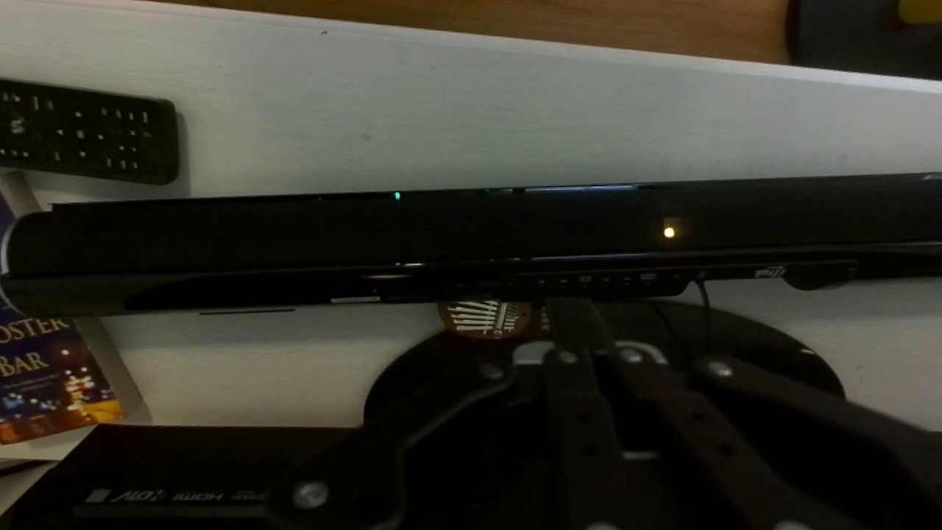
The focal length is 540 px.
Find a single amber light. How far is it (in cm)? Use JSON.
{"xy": [670, 233], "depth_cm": 33.0}
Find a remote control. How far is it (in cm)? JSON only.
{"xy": [88, 132], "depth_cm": 34.6}
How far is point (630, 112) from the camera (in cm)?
37.7
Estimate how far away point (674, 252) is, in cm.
32.3
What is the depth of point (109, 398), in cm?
41.2
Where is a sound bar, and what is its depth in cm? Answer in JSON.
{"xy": [258, 235], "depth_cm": 33.1}
